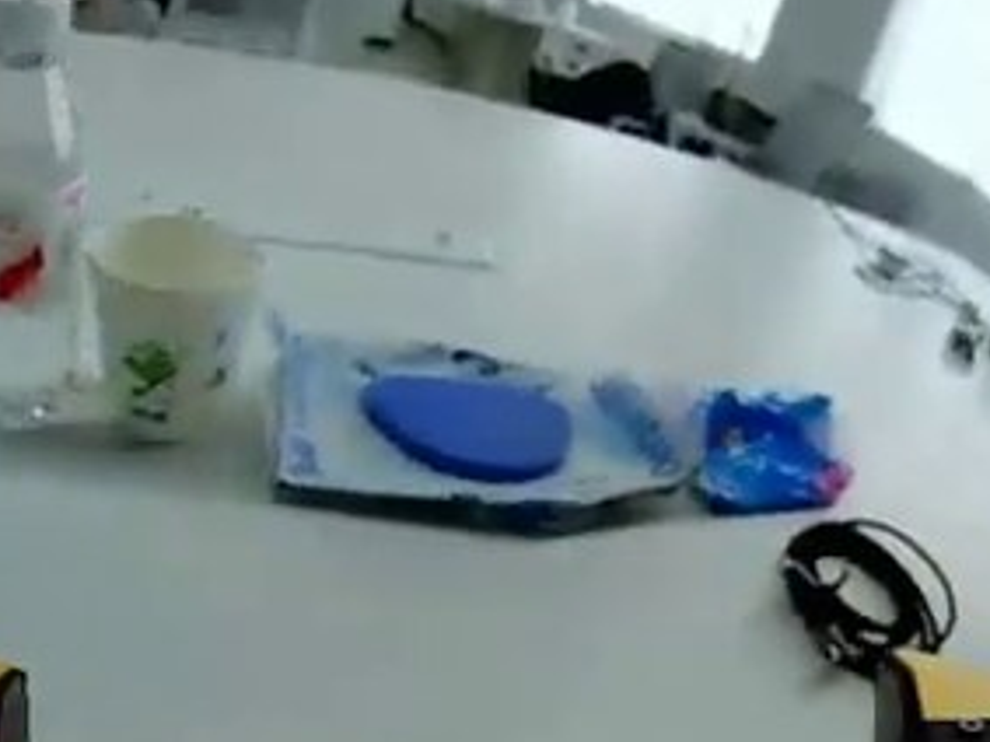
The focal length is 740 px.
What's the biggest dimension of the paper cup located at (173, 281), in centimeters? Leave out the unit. 9.0
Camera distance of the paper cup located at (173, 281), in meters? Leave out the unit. 0.280
